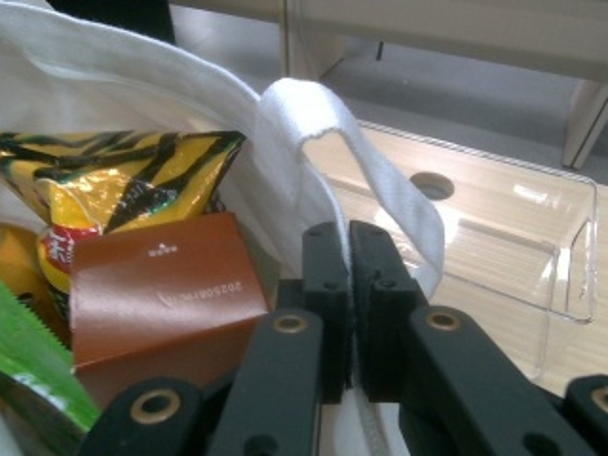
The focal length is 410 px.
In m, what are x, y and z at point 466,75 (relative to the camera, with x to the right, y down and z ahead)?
(0.821, -0.773, 2.079)

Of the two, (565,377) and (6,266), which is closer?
(6,266)

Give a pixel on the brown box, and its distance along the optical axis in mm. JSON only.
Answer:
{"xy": [164, 285], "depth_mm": 127}

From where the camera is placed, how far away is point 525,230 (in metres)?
0.400

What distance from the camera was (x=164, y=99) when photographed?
0.182 metres

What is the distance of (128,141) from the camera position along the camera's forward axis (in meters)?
0.186

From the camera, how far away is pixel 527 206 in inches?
16.76

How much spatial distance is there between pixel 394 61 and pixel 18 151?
2250mm

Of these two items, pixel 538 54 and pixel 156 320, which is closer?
pixel 156 320

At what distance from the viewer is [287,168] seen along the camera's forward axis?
13.2 cm

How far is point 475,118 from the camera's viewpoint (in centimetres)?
178.1

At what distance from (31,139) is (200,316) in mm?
155

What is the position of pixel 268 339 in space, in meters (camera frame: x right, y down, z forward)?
(-0.006, 0.018, 0.066)

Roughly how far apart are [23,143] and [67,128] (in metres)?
0.027

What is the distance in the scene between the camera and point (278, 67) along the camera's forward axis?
82.56 inches

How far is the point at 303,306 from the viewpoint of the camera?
7.9 centimetres

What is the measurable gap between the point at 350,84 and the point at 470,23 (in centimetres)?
70.0

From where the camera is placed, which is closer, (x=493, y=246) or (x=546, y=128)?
(x=493, y=246)
